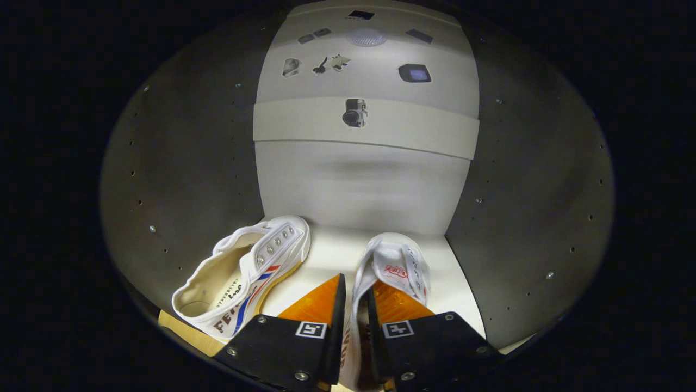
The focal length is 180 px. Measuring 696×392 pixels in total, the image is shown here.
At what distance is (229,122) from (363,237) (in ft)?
0.912

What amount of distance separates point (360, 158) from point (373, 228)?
0.439 feet

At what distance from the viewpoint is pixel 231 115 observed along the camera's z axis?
16.8 centimetres

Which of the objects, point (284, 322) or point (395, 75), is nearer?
point (284, 322)

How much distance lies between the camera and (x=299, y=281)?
7.19 inches

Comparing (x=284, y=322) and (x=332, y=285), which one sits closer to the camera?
(x=284, y=322)

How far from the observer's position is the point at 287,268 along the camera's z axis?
6.74 inches

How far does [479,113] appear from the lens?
0.174 m

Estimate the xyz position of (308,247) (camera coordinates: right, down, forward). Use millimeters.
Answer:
(-60, 68, 226)

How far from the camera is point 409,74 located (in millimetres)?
173

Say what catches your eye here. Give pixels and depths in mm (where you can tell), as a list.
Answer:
- cabinet floor [331,256]: 232 mm
- held shoe [393,266]

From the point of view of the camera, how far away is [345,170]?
0.812 feet

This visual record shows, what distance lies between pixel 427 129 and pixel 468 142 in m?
0.066

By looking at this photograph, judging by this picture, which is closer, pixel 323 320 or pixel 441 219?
pixel 323 320

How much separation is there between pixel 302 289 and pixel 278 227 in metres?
0.084

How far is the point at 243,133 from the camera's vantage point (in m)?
0.204

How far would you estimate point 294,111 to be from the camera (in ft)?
0.694

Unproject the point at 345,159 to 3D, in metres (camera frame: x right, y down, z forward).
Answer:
(-0.011, -0.069, 0.239)
